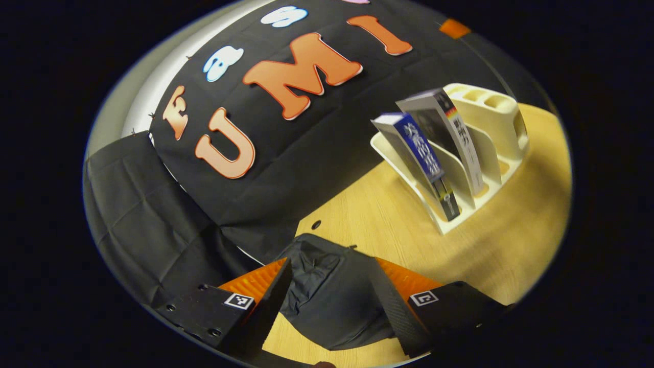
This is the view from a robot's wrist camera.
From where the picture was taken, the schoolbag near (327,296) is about 285 mm away.
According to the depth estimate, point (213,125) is 545 mm from the camera.
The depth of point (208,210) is 797 mm.
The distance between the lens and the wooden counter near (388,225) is 408 mm.
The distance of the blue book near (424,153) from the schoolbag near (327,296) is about 368 mm.
